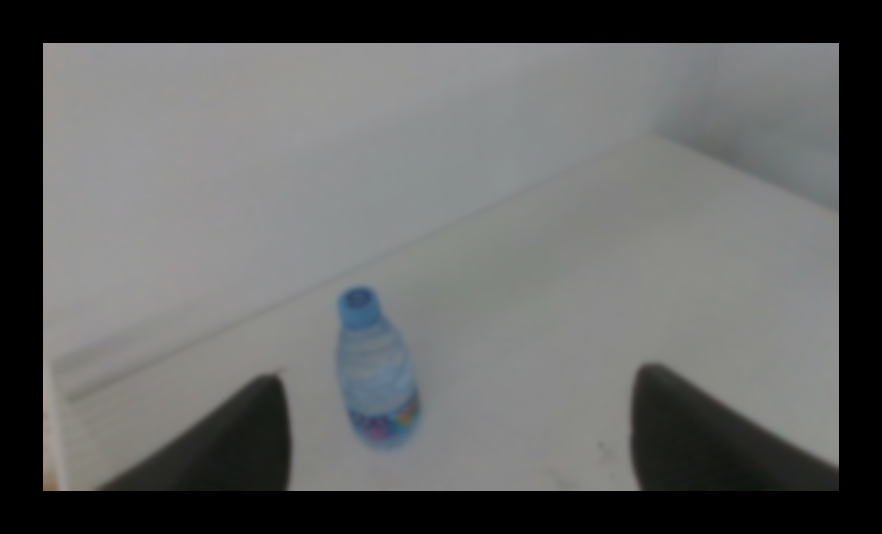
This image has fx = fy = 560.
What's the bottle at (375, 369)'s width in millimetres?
62
